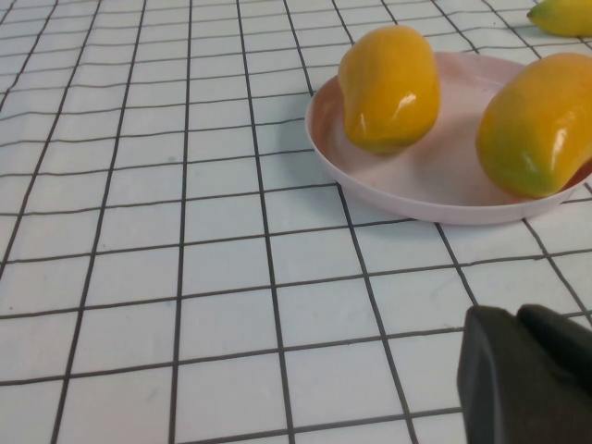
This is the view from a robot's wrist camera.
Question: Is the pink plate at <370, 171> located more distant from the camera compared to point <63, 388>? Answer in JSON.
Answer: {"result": true}

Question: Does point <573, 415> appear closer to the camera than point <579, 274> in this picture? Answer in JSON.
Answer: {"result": true}

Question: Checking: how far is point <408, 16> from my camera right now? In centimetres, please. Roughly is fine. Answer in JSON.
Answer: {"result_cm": 53}

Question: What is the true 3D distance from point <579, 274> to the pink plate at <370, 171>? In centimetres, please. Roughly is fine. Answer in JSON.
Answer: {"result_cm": 13}

